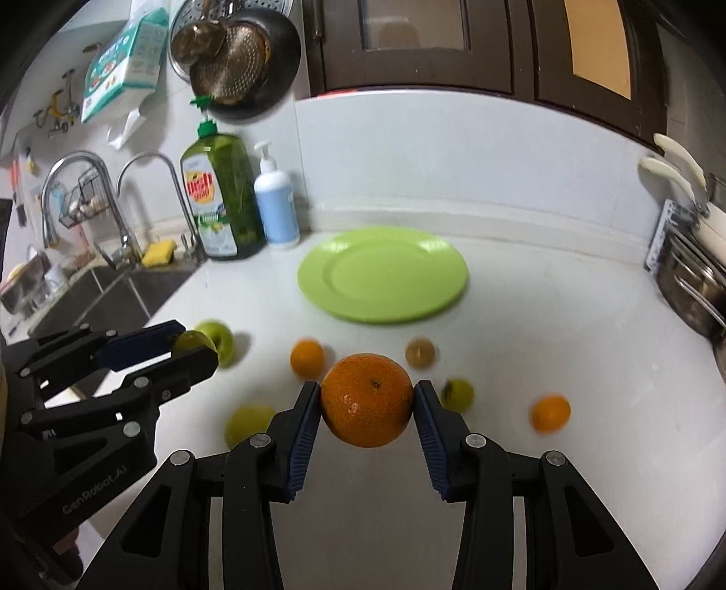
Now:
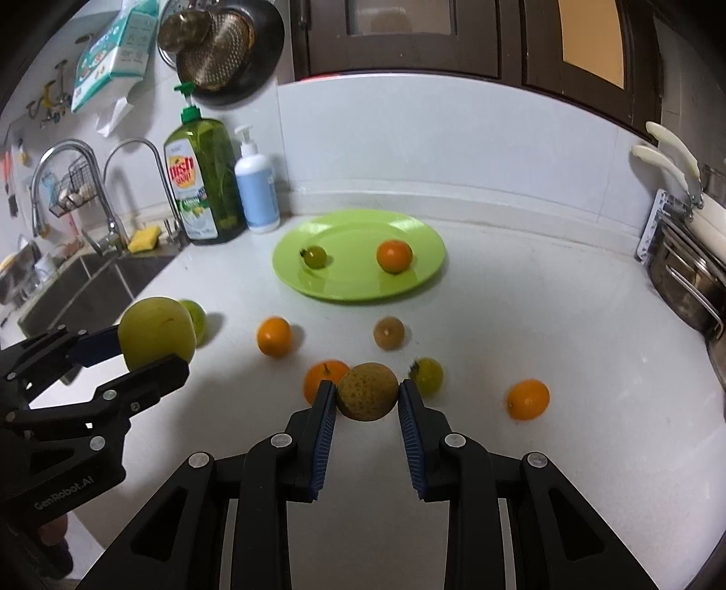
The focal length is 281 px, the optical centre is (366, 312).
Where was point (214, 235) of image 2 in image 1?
[234, 251]
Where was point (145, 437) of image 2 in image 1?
hidden
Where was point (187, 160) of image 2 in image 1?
[206, 176]
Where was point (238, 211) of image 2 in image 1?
[257, 227]
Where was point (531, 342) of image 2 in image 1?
[551, 357]
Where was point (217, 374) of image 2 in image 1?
[249, 395]
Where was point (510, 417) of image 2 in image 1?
[535, 430]
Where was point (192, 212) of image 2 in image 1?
[210, 228]
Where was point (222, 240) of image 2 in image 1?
[241, 256]
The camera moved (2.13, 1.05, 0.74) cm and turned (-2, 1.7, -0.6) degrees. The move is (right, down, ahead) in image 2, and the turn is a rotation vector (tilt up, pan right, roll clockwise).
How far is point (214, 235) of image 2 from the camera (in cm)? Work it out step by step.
In image 1: (234, 251)
Lens distortion: too large to triangulate
Estimated depth ≈ 41.3 cm
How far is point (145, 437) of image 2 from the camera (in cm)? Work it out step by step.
In image 1: hidden, so can't triangulate
Estimated depth ≈ 17.7 cm
